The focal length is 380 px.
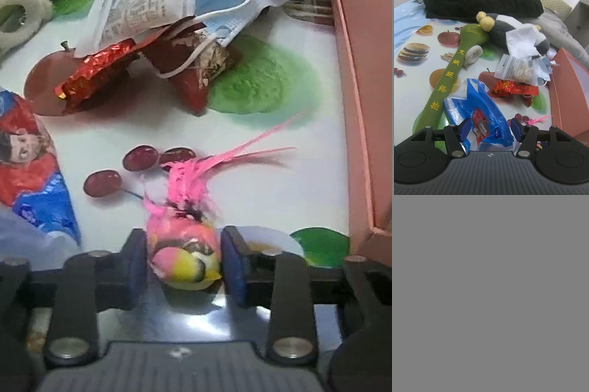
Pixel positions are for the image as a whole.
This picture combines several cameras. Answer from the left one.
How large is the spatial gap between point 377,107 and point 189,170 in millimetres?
96

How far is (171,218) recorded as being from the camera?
5.86 inches

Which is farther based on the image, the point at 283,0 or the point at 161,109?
the point at 283,0

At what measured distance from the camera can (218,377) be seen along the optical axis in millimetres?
54

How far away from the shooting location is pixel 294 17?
0.947 ft

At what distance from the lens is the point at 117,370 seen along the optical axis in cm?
5.5

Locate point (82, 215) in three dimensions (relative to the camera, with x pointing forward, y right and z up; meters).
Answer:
(0.194, -0.059, -0.011)

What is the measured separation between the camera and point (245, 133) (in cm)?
22.0

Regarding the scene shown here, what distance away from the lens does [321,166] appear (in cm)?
20.3

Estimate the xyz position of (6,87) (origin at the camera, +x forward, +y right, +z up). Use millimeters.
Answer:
(263, -148, 82)

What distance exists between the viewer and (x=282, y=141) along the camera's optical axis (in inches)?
8.45

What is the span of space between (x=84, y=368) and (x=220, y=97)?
20.7cm

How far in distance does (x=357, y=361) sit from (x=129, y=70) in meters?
0.244

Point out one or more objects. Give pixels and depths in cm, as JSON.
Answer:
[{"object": "small pink feathered toy bird", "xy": [183, 250], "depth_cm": 13.6}]

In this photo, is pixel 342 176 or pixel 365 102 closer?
pixel 365 102

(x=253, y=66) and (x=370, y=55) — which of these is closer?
(x=370, y=55)

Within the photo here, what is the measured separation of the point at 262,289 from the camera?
0.101 meters

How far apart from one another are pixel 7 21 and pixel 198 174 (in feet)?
0.784
